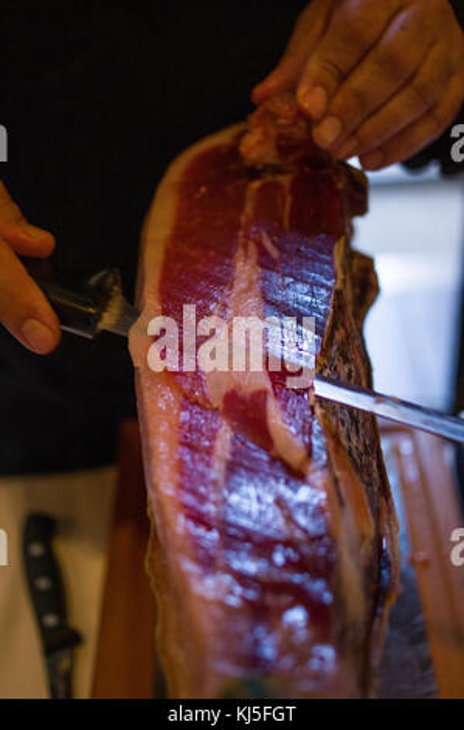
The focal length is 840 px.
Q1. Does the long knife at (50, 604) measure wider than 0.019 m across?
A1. yep

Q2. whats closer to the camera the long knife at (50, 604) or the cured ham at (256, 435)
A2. cured ham

